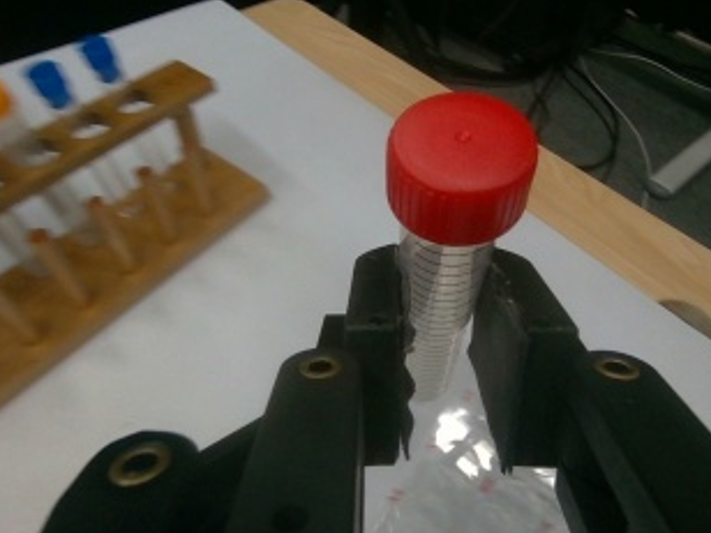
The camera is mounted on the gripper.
i need the depth for the spot at <312, 47>
0.529 m
Pick the nearer of the spot at <273, 98> and the spot at <379, 236>.
The spot at <379, 236>
Tell me the distance from the viewpoint to the spot at <51, 130>.
0.277 m
What depth would a depth sensor at the camera report for the spot at <326, 107>?
0.436 m
Which of the spot at <153, 298> and the spot at <331, 148> is at the front, depth-wise?
The spot at <153, 298>
how far is the spot at <331, 148> from the spot at <153, 298> in real life
0.177 m
Give me the direct distance from the spot at <326, 107> to the spot at <51, 130>.
0.220 m
